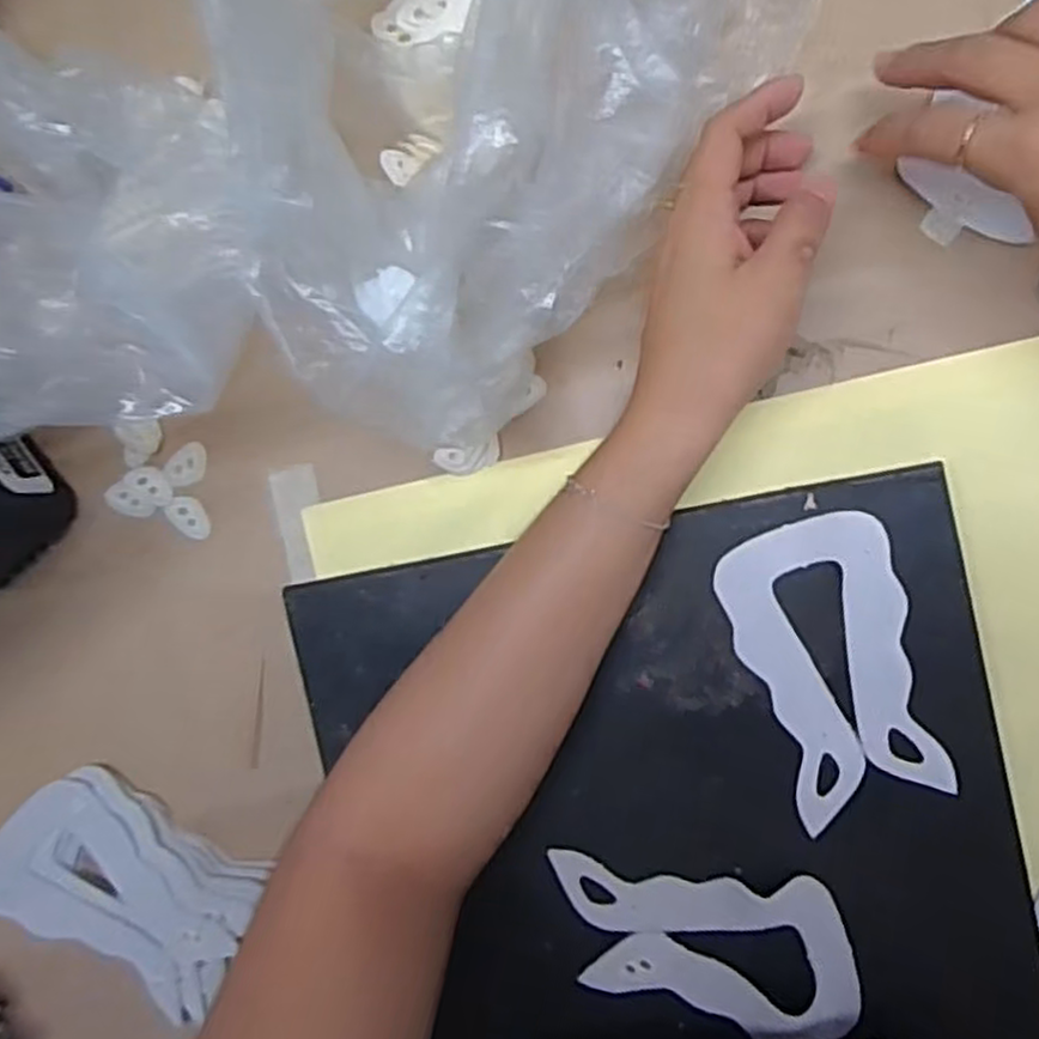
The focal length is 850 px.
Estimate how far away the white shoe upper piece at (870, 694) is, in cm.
36.1
